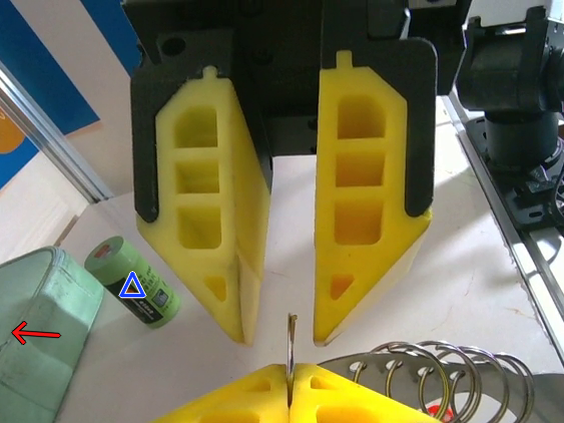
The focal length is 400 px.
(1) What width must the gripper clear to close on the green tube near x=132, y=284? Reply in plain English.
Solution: 48 millimeters
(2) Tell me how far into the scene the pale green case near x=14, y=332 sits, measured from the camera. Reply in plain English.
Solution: I'd say 413 millimeters.
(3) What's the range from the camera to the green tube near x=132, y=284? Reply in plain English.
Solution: That's 417 millimeters.
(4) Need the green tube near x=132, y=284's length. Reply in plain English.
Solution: 114 millimeters or so.
